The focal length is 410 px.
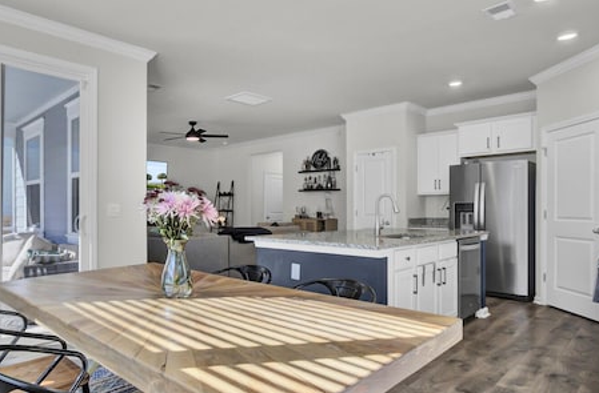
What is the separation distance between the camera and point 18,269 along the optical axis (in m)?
3.05

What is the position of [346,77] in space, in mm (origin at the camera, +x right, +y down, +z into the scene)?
(521, -1388, 5113)

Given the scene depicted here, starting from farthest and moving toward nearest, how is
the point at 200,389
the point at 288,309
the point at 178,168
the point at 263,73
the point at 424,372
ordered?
the point at 178,168
the point at 263,73
the point at 424,372
the point at 288,309
the point at 200,389

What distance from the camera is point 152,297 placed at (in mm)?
1605

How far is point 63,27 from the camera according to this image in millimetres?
3318

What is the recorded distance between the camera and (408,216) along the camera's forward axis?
6543mm

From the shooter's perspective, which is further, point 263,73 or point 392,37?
point 263,73

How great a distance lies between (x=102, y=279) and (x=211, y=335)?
1151 millimetres

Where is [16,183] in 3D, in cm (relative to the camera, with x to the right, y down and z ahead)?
(-225, -11, 307)

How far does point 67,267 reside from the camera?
3.35m

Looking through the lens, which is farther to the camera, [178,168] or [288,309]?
[178,168]

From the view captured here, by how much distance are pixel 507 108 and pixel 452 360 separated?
423 centimetres

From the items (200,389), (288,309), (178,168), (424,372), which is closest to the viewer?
(200,389)

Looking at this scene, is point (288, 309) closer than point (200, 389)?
No

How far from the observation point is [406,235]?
411 centimetres

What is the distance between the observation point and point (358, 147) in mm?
6890

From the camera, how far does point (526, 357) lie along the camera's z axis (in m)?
3.30

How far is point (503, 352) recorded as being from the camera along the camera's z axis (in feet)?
11.2

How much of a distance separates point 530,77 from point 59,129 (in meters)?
5.15

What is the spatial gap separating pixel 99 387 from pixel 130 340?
5.56 ft

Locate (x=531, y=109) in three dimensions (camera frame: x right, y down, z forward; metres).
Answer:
(3.01, -1.12, 5.96)

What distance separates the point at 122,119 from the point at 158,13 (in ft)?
3.25

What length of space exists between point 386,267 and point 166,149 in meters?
7.26
